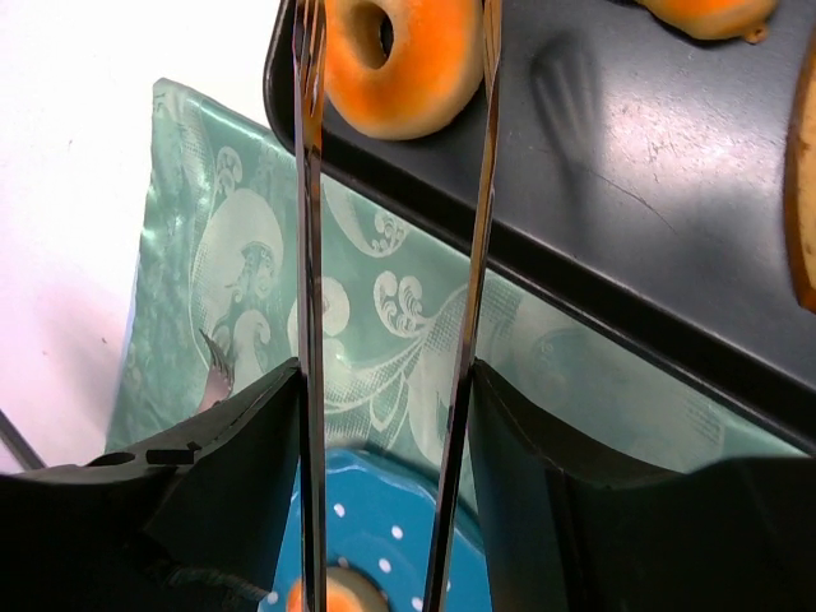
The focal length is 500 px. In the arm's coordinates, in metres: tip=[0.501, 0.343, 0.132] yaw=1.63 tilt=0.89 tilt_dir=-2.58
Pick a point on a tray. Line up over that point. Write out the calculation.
Tray: at (638, 217)
Going straight down, the gripper lands at: (503, 325)
Error right in the picture ≈ 0.054 m
Error up in the picture ≈ 0.049 m
Picture right, in the arm's axes = (cos(yaw), sin(yaw)) = (cos(1.63), sin(1.63)) = (-0.059, 0.998)
Picture up, in the arm's axes = (-sin(yaw), cos(yaw)) = (-0.998, -0.059)
Move = error right × picture right + error up × picture up = 0.054 × (-0.059, 0.998) + 0.049 × (-0.998, -0.059) = (-0.052, 0.051) m
New position = tip + move = (0.501, 0.343) + (-0.052, 0.051) = (0.449, 0.394) m
Length of the move = √((-0.052)² + 0.051²) = 0.073 m
Lined up before moving (within 0.02 m)? 0.073 ≥ 0.02, so no
